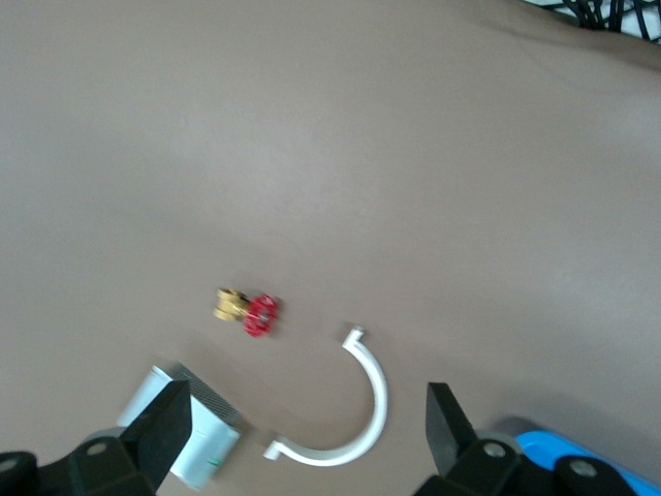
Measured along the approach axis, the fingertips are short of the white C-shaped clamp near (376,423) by 288 millimeters.
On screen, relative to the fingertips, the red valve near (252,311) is higher.
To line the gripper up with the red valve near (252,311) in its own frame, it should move 84 millimeters to the left and 32 millimeters down.
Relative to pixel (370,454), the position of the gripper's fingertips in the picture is higher.
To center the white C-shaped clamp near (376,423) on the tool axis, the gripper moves 59 millimeters to the right and 162 millimeters down.
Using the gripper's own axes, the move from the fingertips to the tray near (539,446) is 245 millimeters to the right, 185 millimeters down and 274 millimeters forward.
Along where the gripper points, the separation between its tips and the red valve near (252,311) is 297 millimeters.
